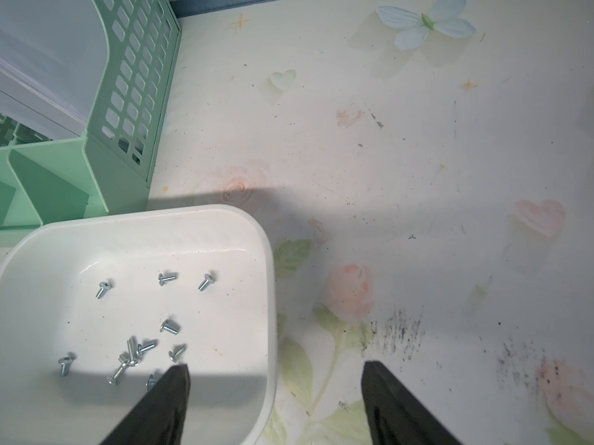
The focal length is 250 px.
If you want to line up with the longer screw @ (105, 286), is it a left or a right move?
Left
Tool tip moves 7 cm along its heading. Still short of the longer screw @ (105, 286) afterwards?
Yes
